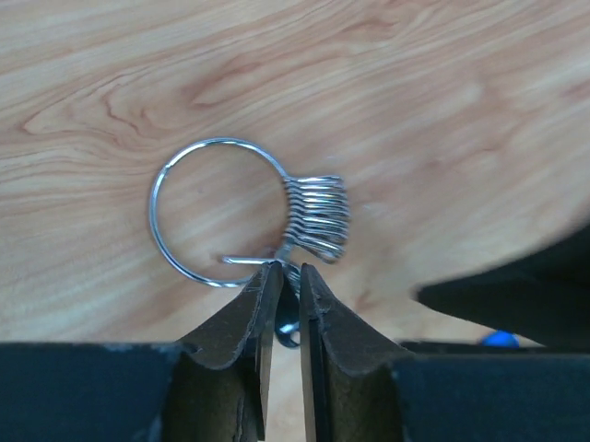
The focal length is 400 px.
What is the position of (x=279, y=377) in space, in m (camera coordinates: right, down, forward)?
(-0.009, 0.093, 0.236)

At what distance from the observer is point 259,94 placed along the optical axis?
0.24 metres

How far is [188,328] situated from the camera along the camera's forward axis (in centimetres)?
21.7

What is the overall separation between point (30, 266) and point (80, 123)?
75 mm

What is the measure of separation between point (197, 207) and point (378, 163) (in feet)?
0.40

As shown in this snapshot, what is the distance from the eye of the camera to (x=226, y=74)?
229mm

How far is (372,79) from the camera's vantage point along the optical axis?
0.869ft

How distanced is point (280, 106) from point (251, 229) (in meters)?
0.08

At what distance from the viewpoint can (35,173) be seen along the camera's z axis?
19.2 centimetres

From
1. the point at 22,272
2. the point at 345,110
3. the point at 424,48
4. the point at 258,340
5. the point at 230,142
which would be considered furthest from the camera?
the point at 424,48

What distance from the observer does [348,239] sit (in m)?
0.26

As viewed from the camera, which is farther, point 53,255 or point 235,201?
point 235,201

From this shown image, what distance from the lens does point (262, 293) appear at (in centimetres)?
11.0

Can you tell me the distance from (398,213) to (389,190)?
0.056 feet

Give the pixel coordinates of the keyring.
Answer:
(216, 140)

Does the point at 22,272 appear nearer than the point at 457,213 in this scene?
Yes

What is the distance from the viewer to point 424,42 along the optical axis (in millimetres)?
282

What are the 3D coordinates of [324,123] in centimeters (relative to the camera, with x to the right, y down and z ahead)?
(1.8, -6.1, 25.1)
